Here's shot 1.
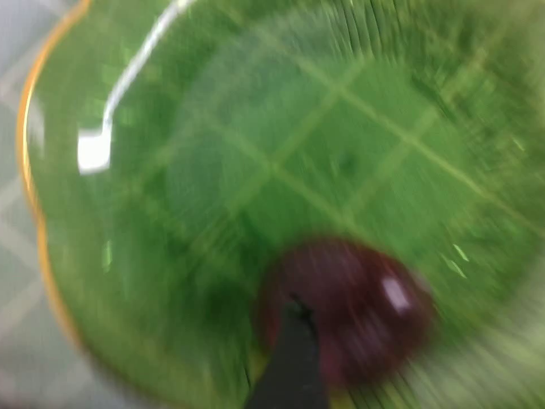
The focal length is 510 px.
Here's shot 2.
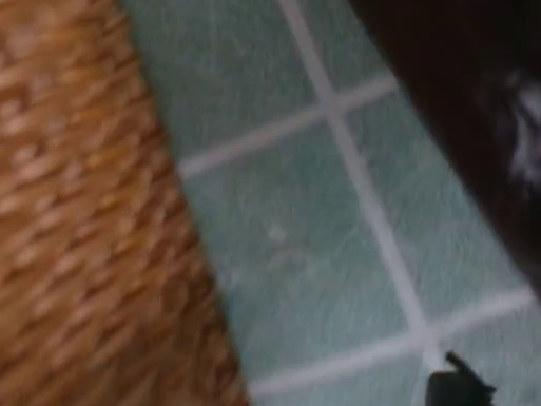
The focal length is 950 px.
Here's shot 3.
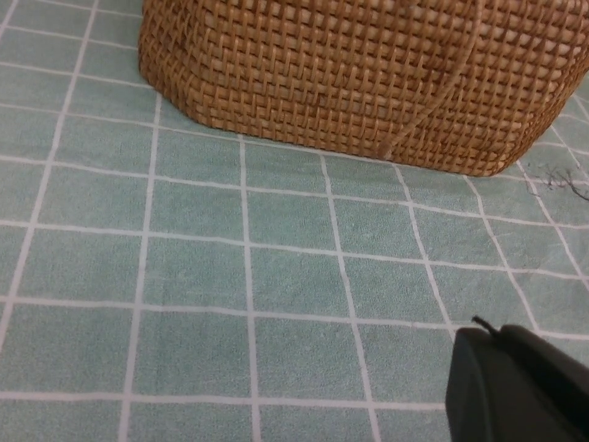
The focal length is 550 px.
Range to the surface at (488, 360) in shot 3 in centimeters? 9.8 centimetres
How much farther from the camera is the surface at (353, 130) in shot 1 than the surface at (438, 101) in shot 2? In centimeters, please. 10.4 centimetres
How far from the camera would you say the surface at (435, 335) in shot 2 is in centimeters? 15.3 centimetres
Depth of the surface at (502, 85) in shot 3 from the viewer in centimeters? 29.3 centimetres
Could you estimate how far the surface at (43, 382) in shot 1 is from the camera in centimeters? 20.3 centimetres
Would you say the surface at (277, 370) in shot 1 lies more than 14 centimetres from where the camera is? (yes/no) no
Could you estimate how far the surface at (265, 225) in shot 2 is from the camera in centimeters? 15.8 centimetres
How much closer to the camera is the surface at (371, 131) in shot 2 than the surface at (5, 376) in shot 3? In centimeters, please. 3.6 centimetres
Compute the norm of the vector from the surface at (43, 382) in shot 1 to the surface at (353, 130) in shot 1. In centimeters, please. 16.3 centimetres
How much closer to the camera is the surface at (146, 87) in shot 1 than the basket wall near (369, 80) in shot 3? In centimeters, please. 6.7 centimetres
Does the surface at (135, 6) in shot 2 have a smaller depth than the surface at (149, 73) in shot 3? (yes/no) yes
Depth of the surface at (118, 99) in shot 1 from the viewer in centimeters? 21.4 centimetres
